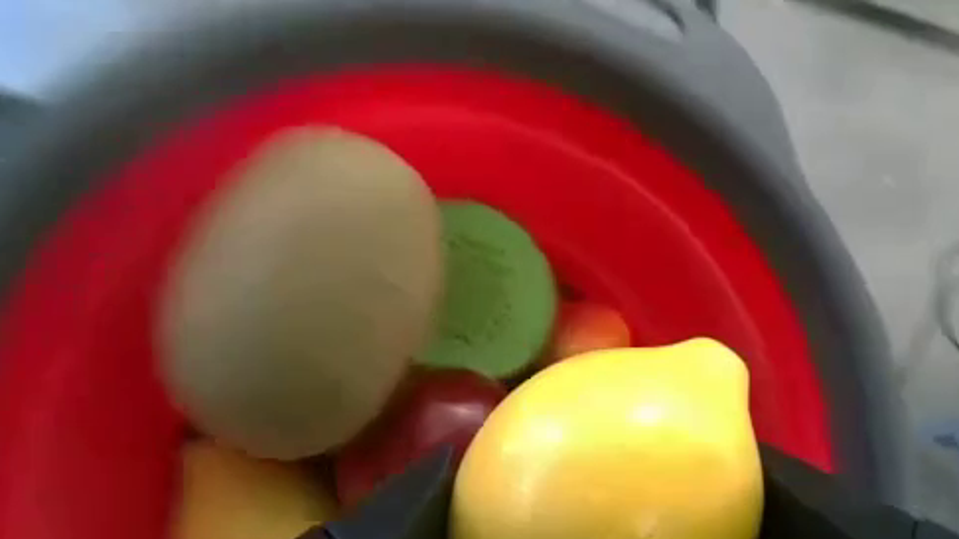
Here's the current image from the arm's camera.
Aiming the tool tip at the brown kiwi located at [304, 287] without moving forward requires 5.6 centimetres to the left and 2.5 centimetres up.
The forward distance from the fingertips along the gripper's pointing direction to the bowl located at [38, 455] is 0.9 centimetres.
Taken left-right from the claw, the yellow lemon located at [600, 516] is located 0.3 centimetres to the left.
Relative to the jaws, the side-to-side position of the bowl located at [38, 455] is 10.6 centimetres to the left.
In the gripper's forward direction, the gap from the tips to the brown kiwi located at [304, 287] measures 2.2 centimetres.
